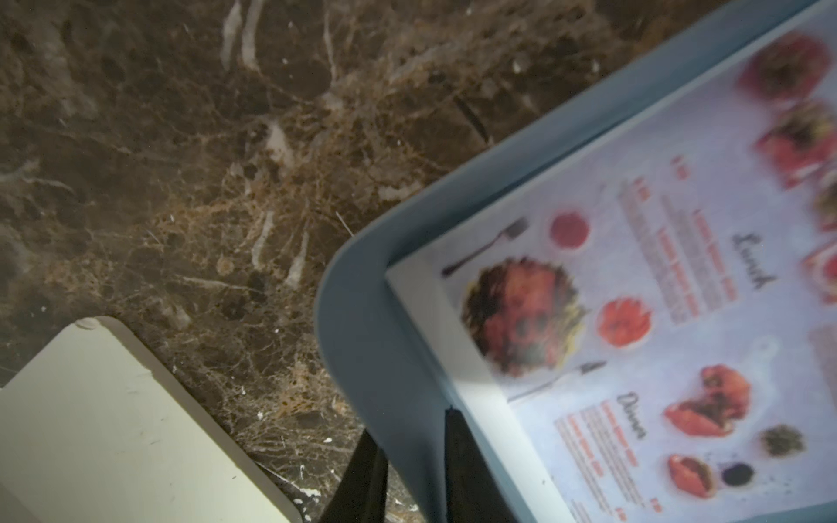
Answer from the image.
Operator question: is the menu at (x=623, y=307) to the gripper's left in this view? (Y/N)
N
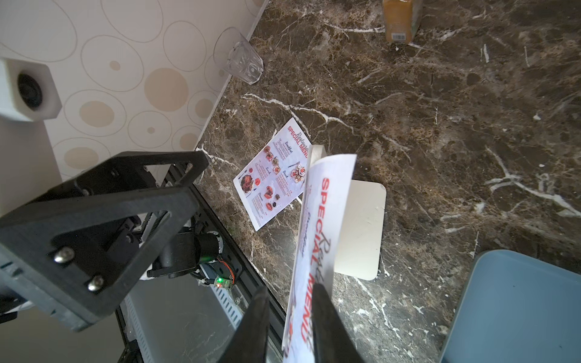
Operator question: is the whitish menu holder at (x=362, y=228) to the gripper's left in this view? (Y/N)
N
